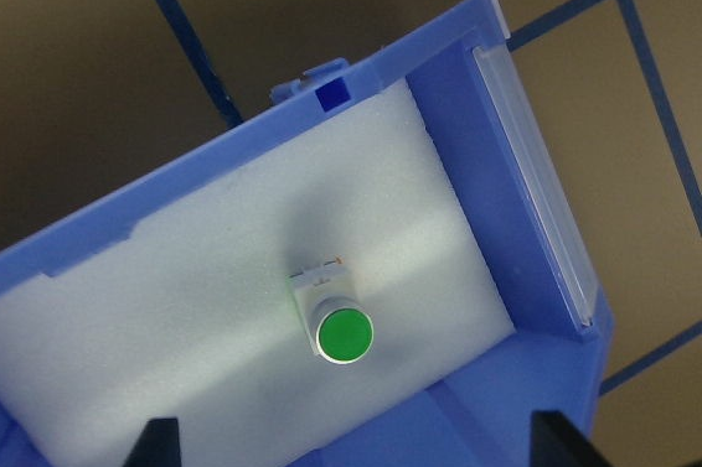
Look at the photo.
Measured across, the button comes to 30 mm.
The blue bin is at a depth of 285 mm.
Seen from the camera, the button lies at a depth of 303 mm.
